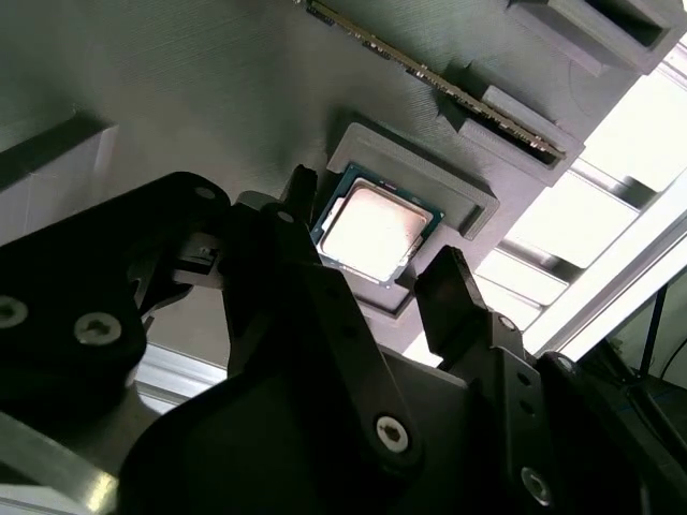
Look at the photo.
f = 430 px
1. Does the camera see the flat square silver-topped cpu @ column 371, row 235 from a shorter distance than the point at column 69, row 221?
nope
2. Does the camera see the point at column 579, row 271 from a shorter distance than the point at column 289, row 185?
nope
3. Does the camera see the grey plastic fixture @ column 370, row 146 from a shorter distance than the point at column 290, row 253?
nope
4. Does the camera see the point at column 546, row 439 from a shorter distance than the point at column 545, row 134?
yep
5. How far from the camera would you say the point at column 53, row 127 is?
It's roughly 14.2 cm from the lens.
6. Kindly provide the distance between the flat square silver-topped cpu @ column 371, row 235 and the point at column 289, row 185.
About 3.4 cm.
